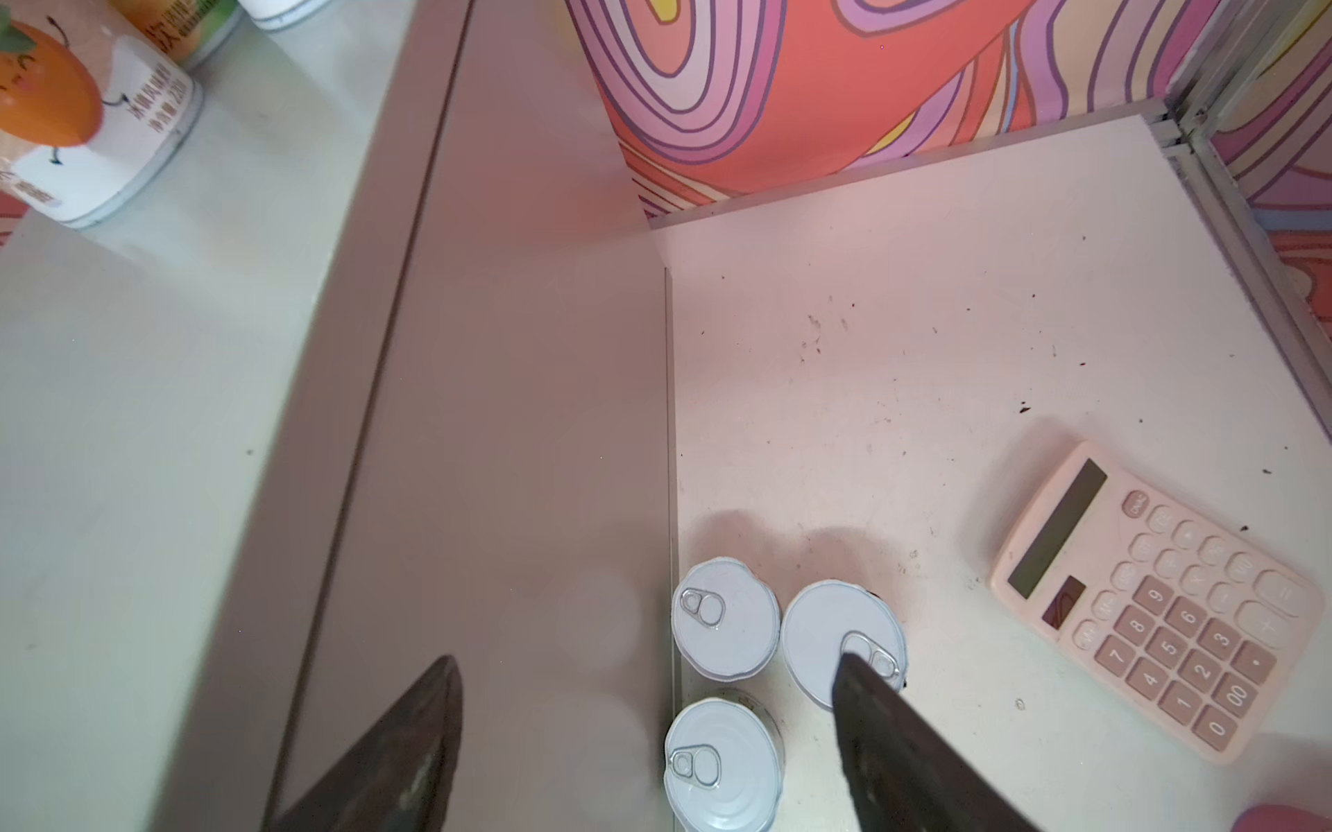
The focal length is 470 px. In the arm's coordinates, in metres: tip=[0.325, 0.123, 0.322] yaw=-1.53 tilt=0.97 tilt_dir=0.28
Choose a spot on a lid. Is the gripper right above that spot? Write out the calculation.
Lid: pixel (723, 604)
Spot straight below the gripper: (756, 666)
Offset right in the image ≈ -0.019 m
Offset up in the image ≈ 0.037 m
Image right, in the arm's axes = (cos(yaw), sin(yaw)) = (cos(-1.53), sin(-1.53)) = (0.041, -0.999)
Image up, in the arm's axes = (-sin(yaw), cos(yaw)) = (0.999, 0.041)
Move = offset right × image right + offset up × image up = -0.019 × (0.041, -0.999) + 0.037 × (0.999, 0.041) = (0.036, 0.020) m
New position = tip + move = (0.325, 0.123) + (0.036, 0.020) = (0.361, 0.143) m
Distance to move = √(0.036² + 0.020²) = 0.041 m
Lined up (within 0.02 m)? 0.041 ≥ 0.02, so no
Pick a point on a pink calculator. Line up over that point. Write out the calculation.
Pink calculator: pixel (1158, 599)
Spot straight below the gripper: (756, 666)
Offset right in the image ≈ 0.243 m
Offset up in the image ≈ 0.033 m
Image right, in the arm's axes = (cos(yaw), sin(yaw)) = (cos(-1.53), sin(-1.53)) = (0.041, -0.999)
Image up, in the arm's axes = (-sin(yaw), cos(yaw)) = (0.999, 0.041)
Move = offset right × image right + offset up × image up = 0.243 × (0.041, -0.999) + 0.033 × (0.999, 0.041) = (0.043, -0.241) m
New position = tip + move = (0.325, 0.123) + (0.043, -0.241) = (0.368, -0.118) m
Distance to move = √(0.043² + (-0.241)²) = 0.245 m
Lined up already (within 0.02 m)? 0.245 ≥ 0.02, so no
